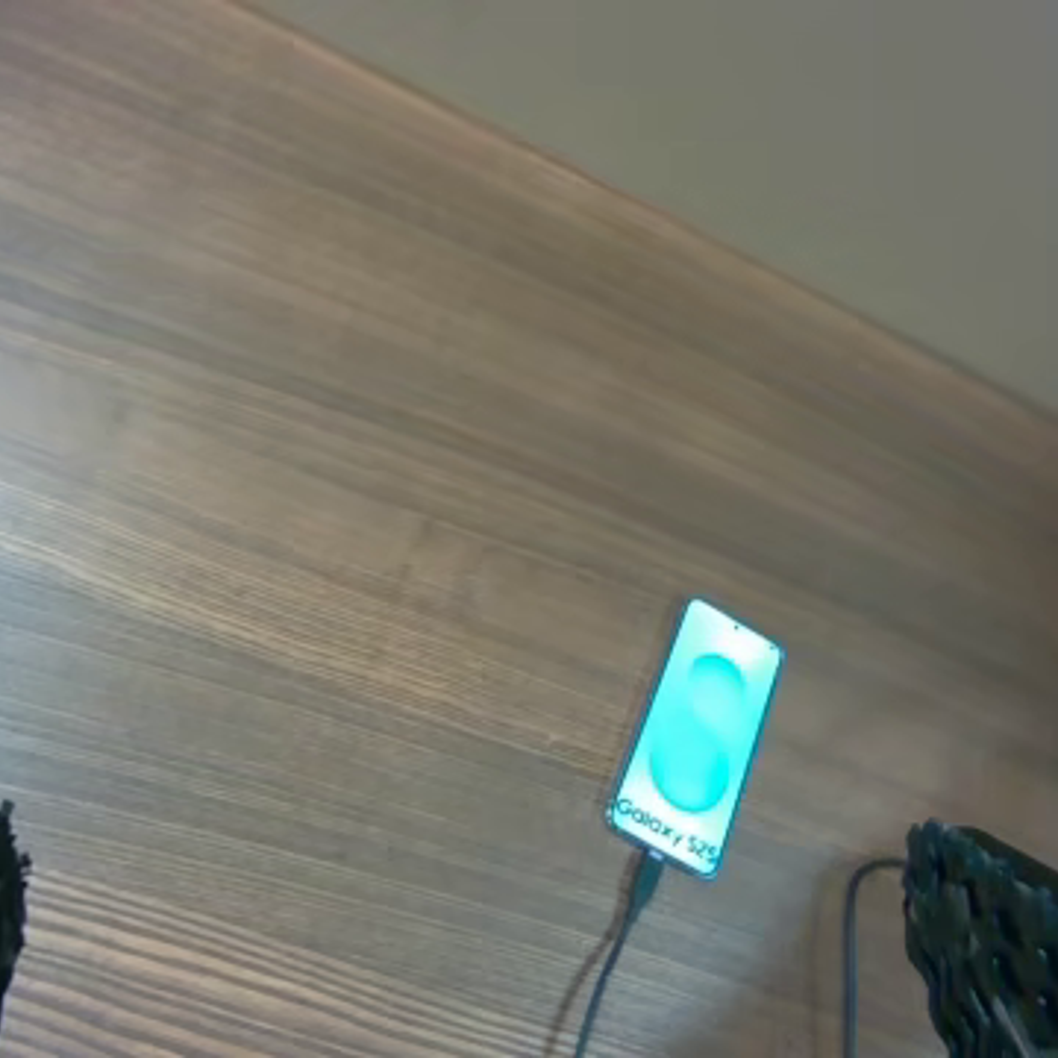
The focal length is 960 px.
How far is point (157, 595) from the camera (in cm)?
46.6
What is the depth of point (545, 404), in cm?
58.1
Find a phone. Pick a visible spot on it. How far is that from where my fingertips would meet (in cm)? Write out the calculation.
Where the fingertips would meet: at (474, 869), depth ≈ 9.5 cm
Phone: at (700, 730), depth ≈ 54.1 cm
Forward = object depth - fingertip depth = 54.1 - 9.5 = 44.6 cm
Right of the fingertips ≈ 12.4 cm
Down from the fingertips ≈ 7.9 cm
Straight-line distance = √(forward² + right² + down²) = √(44.6² + 12.4² + 7.9²) = 47.0 cm
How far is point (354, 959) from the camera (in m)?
0.443
